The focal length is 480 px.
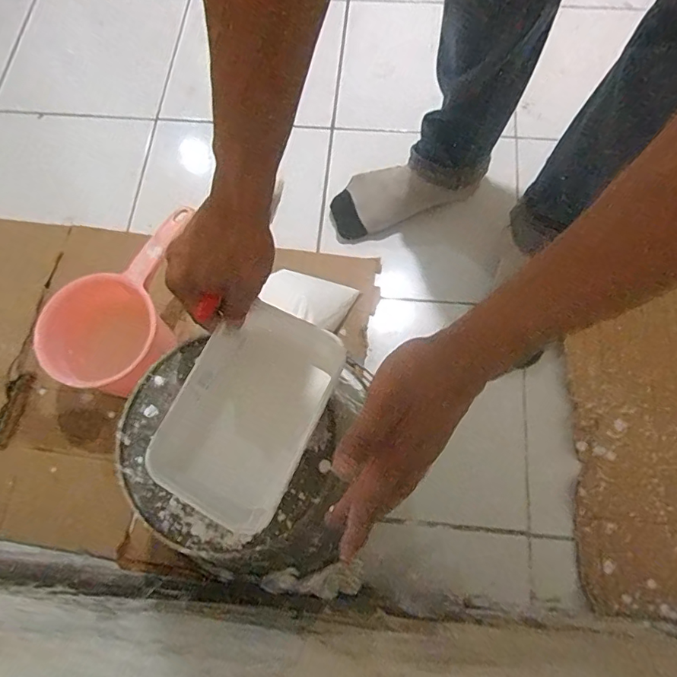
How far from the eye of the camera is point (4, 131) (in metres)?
0.790

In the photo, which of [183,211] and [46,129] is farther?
[46,129]

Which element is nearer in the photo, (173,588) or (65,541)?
(173,588)

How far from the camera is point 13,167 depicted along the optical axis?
78.1 cm

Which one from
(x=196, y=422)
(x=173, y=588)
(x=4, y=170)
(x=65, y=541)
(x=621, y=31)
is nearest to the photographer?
(x=196, y=422)

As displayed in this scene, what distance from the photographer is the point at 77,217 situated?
2.429ft

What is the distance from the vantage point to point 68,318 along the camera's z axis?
571 mm

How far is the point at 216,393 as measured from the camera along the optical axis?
16.47 inches

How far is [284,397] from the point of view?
0.418 metres

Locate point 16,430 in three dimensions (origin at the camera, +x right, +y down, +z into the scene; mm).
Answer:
(-421, 121, 631)

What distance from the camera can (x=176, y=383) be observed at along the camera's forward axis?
0.442 metres

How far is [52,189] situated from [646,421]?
3.076 feet

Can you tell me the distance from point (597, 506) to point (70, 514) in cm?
66.1

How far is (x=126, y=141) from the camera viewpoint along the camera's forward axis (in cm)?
80.4

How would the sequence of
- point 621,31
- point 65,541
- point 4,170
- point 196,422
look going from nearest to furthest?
point 196,422 < point 65,541 < point 4,170 < point 621,31

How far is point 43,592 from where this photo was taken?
44.7cm

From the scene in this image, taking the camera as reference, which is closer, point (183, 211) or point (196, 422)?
point (196, 422)

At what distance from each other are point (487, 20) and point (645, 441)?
52.5cm

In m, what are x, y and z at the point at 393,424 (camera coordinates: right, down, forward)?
(0.037, 0.058, 0.325)

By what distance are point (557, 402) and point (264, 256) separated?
45.5 cm

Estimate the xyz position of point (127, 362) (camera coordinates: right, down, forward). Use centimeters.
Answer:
(-24.8, 2.8, 56.7)

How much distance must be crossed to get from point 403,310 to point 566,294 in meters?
0.391

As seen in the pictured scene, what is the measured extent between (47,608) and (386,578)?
347mm
